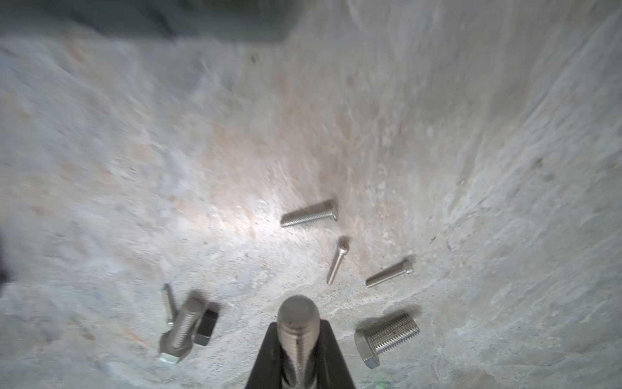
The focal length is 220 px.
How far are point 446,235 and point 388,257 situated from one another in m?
0.040

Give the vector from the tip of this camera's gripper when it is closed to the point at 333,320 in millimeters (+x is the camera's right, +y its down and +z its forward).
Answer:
(29, 38, 91)

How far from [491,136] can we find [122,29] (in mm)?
194

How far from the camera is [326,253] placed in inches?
6.14

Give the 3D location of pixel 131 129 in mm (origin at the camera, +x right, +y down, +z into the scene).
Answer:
(-95, -42, 122)

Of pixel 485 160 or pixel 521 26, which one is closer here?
pixel 521 26

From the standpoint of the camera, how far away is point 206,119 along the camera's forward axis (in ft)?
0.391

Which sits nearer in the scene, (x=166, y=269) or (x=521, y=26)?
(x=521, y=26)

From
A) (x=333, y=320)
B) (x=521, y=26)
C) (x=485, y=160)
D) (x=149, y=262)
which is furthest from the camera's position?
(x=333, y=320)

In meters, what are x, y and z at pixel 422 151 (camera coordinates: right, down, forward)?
(0.070, -0.031, 0.124)

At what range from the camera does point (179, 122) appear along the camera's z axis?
12.0cm

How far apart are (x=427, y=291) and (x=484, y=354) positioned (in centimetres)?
10.3

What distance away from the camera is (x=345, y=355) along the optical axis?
20.6cm

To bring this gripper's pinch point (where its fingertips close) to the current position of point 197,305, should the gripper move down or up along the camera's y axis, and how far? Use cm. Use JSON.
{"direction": "down", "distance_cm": 2.1}

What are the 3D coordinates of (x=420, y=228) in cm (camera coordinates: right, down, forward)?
(8.0, 1.2, 14.6)

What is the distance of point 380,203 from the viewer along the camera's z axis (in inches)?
5.46

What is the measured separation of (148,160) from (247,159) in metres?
0.059

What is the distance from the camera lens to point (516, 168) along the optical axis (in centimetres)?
12.8

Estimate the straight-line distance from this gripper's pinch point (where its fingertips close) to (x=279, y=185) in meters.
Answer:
0.077

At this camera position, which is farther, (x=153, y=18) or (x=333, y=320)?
(x=333, y=320)

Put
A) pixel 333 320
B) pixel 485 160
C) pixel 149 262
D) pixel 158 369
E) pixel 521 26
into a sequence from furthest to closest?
pixel 158 369 > pixel 333 320 > pixel 149 262 > pixel 485 160 > pixel 521 26

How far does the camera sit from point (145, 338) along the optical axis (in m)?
0.200

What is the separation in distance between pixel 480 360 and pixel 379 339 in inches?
4.63

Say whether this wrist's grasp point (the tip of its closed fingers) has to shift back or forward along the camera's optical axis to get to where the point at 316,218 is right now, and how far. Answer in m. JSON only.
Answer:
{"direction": "forward", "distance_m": 0.043}

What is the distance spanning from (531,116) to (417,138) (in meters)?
0.059

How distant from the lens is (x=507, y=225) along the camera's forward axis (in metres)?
0.144

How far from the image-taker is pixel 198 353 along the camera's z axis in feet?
0.686
